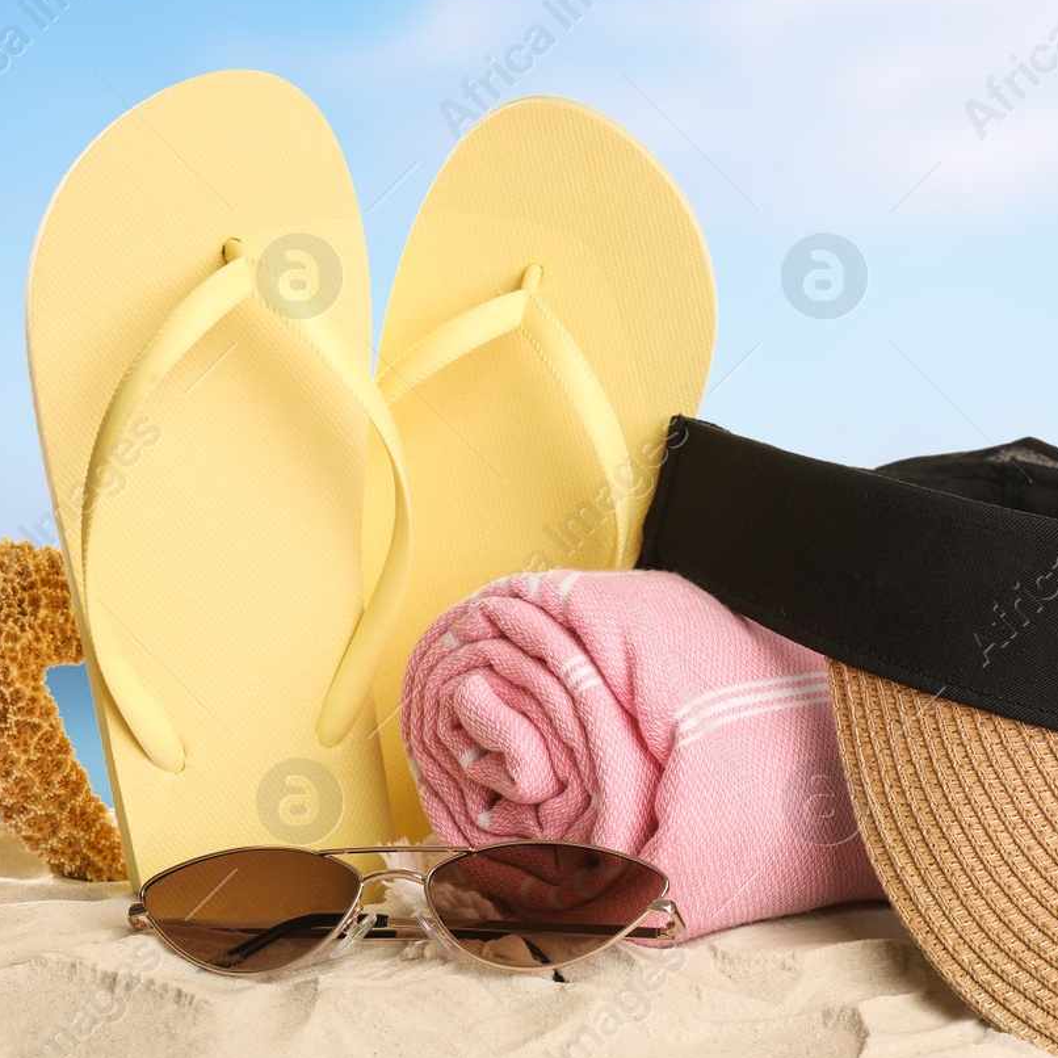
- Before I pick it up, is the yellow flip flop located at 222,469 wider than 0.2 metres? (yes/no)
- No
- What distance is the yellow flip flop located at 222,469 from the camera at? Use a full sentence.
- From the lens, the yellow flip flop located at 222,469 is about 0.636 metres away.
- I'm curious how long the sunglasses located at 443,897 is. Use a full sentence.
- At its longest, the sunglasses located at 443,897 measure roughly 0.144 metres.
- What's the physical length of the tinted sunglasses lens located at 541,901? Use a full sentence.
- The estimate for the length of the tinted sunglasses lens located at 541,901 is 0.061 metres.
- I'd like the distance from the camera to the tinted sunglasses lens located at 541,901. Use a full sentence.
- The distance from the camera to the tinted sunglasses lens located at 541,901 comes out to 0.545 metres.
